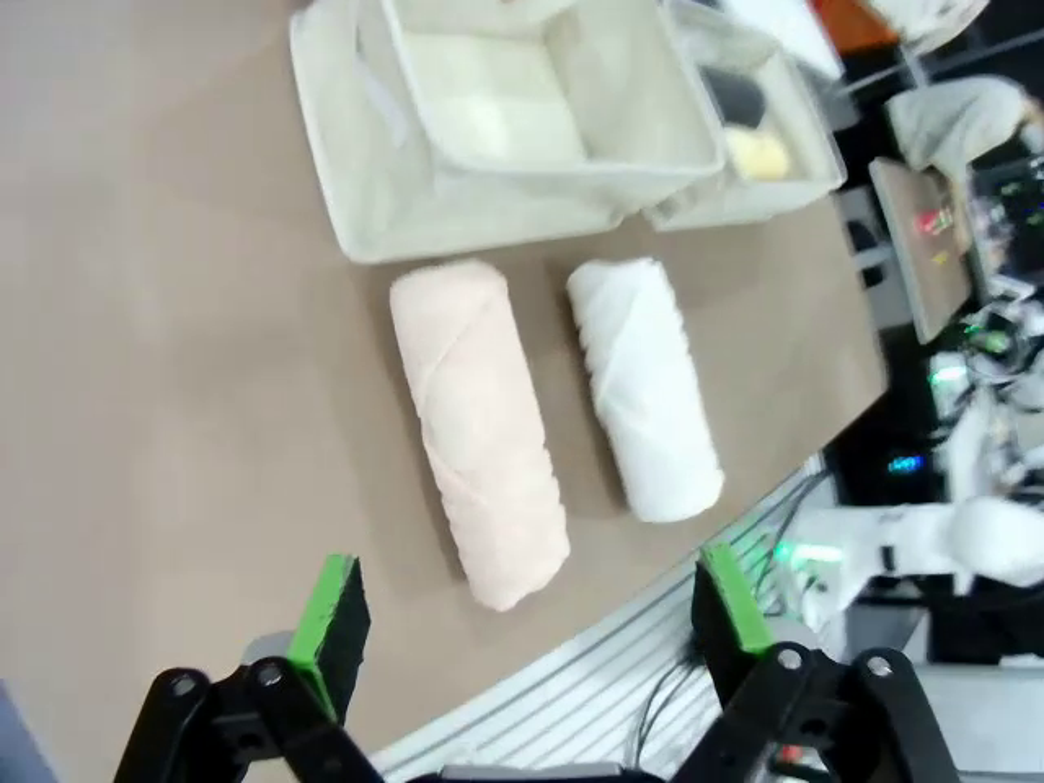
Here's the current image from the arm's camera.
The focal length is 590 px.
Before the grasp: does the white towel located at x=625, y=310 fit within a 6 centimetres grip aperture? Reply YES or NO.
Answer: NO
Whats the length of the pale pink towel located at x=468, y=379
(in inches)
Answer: 8.3 inches
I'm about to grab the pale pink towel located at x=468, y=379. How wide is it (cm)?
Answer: 7.2 centimetres
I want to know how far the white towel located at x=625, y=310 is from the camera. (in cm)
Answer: 43.2 centimetres
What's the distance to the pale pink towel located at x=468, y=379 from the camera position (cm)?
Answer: 34.4 centimetres
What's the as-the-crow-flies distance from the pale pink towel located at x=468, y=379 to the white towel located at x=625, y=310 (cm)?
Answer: 15.0 centimetres
